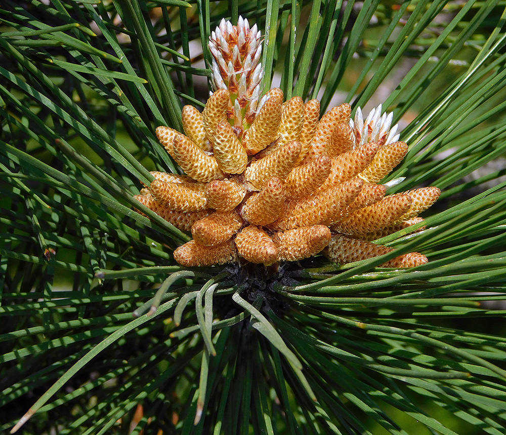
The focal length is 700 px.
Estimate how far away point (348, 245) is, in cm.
15.6
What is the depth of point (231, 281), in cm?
16.2
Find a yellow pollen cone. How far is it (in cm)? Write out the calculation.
Location: (368, 250)
Edges: (328, 246), (426, 262)
Size in the image = sqrt((426 - 328)^2 + (262 - 246)^2) = 99 px
Physical size ≈ 2.2 cm
Distance from the camera = focal length * physical size / size in the image = 700 * 2.2 / 99 = 15.6 cm
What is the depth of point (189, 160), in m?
0.148
